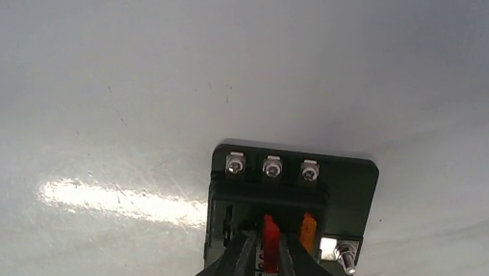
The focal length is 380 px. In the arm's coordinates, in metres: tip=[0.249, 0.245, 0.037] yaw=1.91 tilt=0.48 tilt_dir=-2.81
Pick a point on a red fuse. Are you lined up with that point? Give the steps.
Red fuse: at (271, 233)
Spot straight below the gripper: (258, 240)
Offset right in the image ~ 0.005 m
Offset up in the image ~ 0.003 m
Image right, in the arm's axes = (cos(yaw), sin(yaw)) = (cos(1.91), sin(1.91)) = (-0.333, 0.943)
Image up, in the arm's axes = (-sin(yaw), cos(yaw)) = (-0.943, -0.333)
Move = offset right * image right + offset up * image up = 0.005 * (-0.333, 0.943) + 0.003 * (-0.943, -0.333) = (-0.004, 0.004) m
Goal = tip + move = (0.249, 0.245) + (-0.004, 0.004) = (0.245, 0.249) m
Distance to move = sqrt((-0.004)**2 + 0.004**2) = 0.006 m
Lined up (within 0.02 m)? 0.006 < 0.02, so yes
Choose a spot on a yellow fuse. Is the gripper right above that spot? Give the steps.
Yellow fuse: at (310, 225)
Spot straight below the gripper: (258, 240)
Offset right in the image ~ 0.021 m
Offset up in the image ~ 0.003 m
Image right, in the arm's axes = (cos(yaw), sin(yaw)) = (cos(1.91), sin(1.91)) = (-0.333, 0.943)
Image up, in the arm's axes = (-sin(yaw), cos(yaw)) = (-0.943, -0.333)
Move = offset right * image right + offset up * image up = 0.021 * (-0.333, 0.943) + 0.003 * (-0.943, -0.333) = (-0.010, 0.019) m
Goal = tip + move = (0.249, 0.245) + (-0.010, 0.019) = (0.239, 0.264) m
Distance to move = sqrt((-0.010)**2 + 0.019**2) = 0.021 m
Lined up (within 0.02 m)? 0.021 >= 0.02, so no
